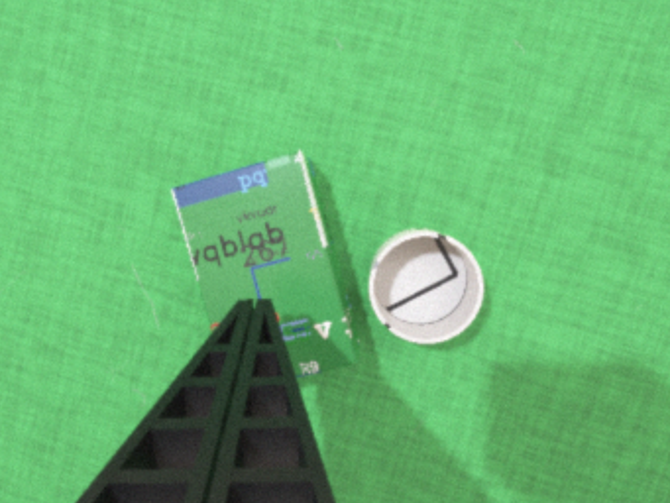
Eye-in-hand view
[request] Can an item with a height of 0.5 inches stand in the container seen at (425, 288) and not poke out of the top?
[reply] yes
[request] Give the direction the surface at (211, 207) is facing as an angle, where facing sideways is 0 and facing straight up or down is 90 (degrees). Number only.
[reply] 90
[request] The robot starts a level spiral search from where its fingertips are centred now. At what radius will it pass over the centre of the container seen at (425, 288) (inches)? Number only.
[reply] 1.8
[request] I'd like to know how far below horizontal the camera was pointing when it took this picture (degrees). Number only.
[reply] 83
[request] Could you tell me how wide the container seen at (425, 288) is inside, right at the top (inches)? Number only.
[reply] 1.3
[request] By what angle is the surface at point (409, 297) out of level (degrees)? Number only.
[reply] 0
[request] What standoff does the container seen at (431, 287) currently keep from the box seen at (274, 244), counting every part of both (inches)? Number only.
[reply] 0.3
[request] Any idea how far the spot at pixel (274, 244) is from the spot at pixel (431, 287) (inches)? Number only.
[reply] 2.3
